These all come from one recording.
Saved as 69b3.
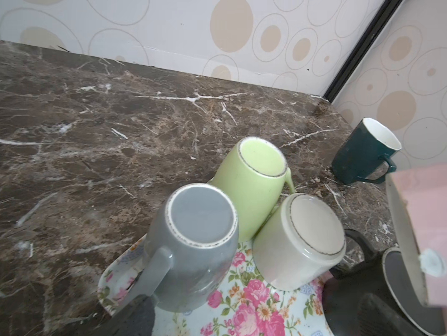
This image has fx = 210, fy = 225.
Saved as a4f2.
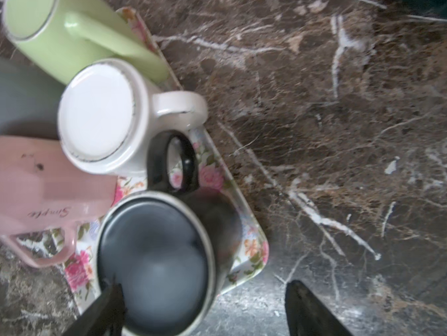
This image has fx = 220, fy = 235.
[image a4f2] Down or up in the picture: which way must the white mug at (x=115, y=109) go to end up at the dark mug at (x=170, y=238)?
Down.

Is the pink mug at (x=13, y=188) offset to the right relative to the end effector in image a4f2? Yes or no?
No.

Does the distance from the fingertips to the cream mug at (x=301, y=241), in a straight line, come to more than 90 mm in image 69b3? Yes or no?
Yes.

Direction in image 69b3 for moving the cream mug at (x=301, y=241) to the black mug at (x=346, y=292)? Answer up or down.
Down.

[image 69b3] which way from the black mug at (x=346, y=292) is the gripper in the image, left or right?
Left.

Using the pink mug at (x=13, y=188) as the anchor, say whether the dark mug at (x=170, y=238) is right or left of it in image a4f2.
Right.

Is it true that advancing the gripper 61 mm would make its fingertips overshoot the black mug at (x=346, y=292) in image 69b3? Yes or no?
No.

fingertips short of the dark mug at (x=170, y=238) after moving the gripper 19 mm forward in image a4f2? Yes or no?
Yes.

